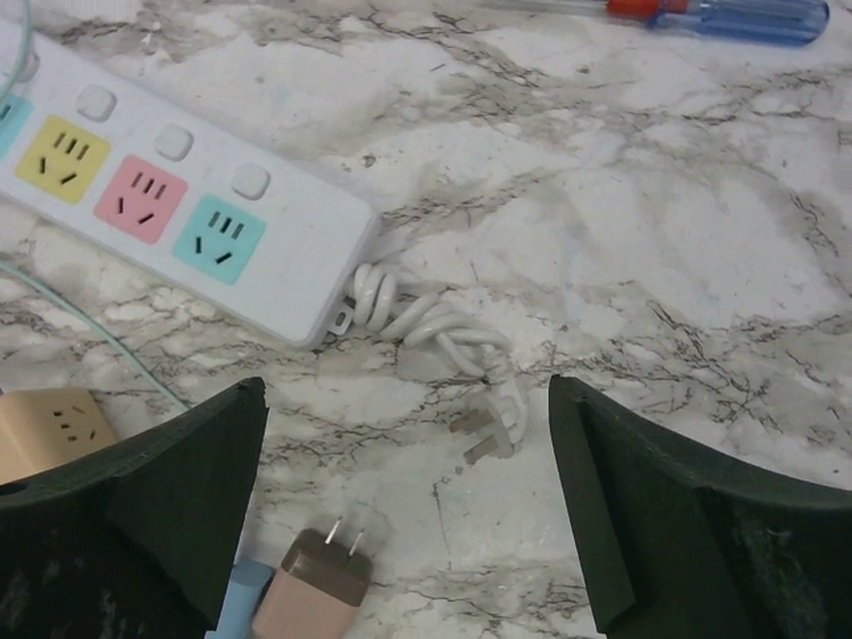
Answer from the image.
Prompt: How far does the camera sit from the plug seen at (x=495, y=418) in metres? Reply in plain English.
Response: About 0.248 m.

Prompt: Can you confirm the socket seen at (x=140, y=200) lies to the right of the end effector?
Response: no

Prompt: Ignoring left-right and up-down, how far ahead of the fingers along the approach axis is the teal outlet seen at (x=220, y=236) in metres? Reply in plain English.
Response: 0.107 m in the pointing direction.

